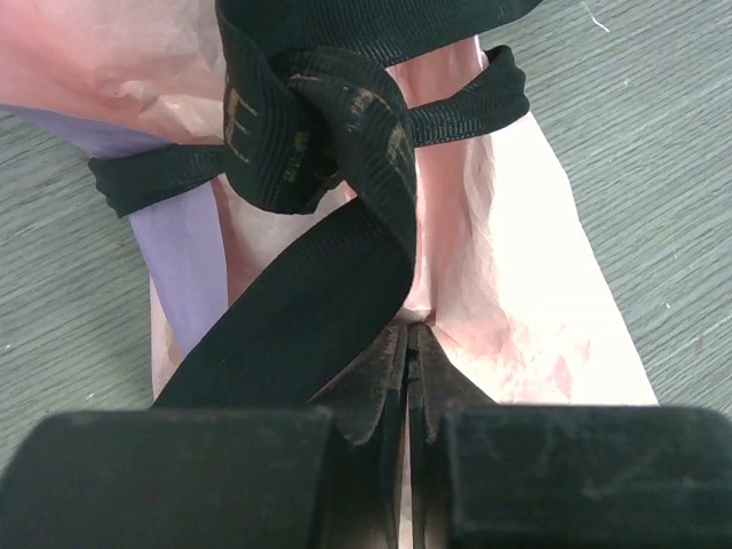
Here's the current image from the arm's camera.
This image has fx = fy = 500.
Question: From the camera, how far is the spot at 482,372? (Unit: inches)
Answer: Somewhere near 5.7 in.

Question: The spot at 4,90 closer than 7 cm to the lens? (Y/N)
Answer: N.

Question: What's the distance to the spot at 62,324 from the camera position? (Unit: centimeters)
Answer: 13.8 cm from the camera.

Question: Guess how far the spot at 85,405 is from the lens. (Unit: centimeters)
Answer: Maybe 14.0 cm.

